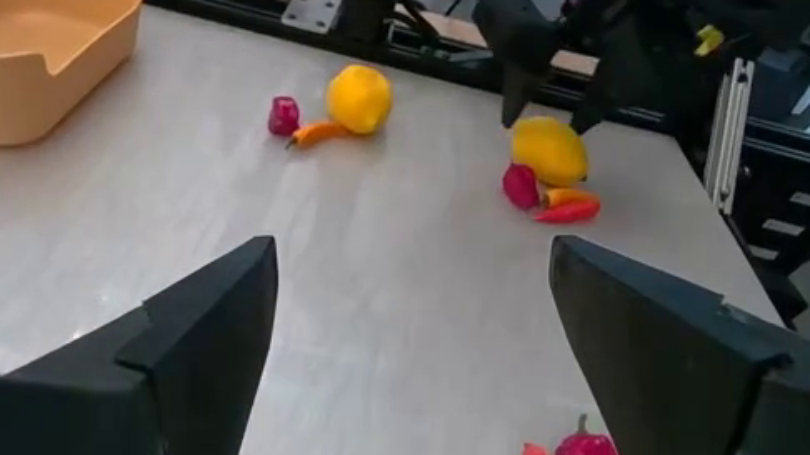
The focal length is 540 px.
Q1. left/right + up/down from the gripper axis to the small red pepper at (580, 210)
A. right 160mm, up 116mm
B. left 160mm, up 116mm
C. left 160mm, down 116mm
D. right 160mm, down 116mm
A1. D. right 160mm, down 116mm

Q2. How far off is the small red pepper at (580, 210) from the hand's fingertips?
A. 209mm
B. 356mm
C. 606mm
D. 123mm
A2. B. 356mm

